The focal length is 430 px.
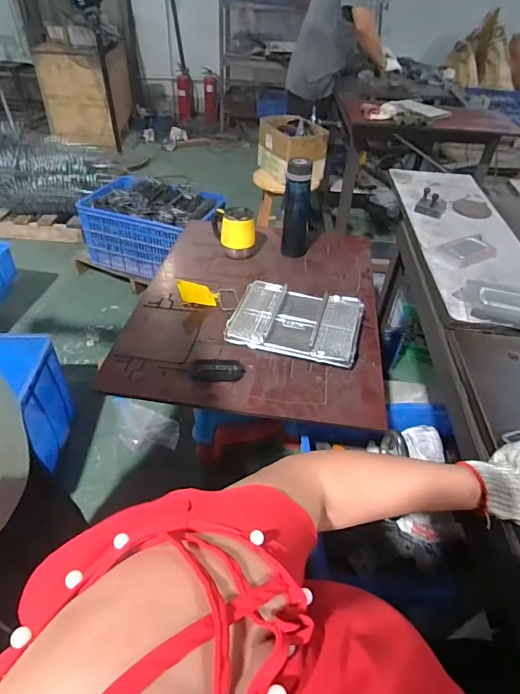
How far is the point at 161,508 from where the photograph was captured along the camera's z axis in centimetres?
27.8

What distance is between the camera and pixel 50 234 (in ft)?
8.066

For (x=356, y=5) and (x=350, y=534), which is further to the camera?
(x=356, y=5)

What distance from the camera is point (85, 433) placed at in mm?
1529

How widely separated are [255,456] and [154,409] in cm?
44.0

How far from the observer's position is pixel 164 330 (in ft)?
3.582

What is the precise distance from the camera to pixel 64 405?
150.4 cm

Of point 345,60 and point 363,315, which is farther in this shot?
point 345,60

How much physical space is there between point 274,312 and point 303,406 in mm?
285

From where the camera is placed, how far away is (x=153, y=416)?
5.120ft

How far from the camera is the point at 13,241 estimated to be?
2.450 meters

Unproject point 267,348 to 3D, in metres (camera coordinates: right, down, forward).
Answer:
(0.017, 0.004, 1.029)

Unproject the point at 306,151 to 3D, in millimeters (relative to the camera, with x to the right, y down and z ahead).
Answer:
(185, -774, 1699)

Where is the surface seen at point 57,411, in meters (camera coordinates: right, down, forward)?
(-0.681, 0.217, 1.435)

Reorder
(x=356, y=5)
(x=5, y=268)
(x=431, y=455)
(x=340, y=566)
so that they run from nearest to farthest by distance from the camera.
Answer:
(x=340, y=566) < (x=431, y=455) < (x=5, y=268) < (x=356, y=5)

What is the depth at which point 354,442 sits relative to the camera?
1.322 metres

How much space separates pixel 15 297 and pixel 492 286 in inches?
83.67

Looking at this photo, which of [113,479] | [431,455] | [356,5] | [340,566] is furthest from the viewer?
[356,5]

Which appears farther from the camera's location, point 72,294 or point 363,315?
point 72,294

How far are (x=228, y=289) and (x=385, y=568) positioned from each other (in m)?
0.820

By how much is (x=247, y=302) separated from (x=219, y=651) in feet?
3.182

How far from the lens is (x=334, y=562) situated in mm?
1033

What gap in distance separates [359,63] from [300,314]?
1932 millimetres
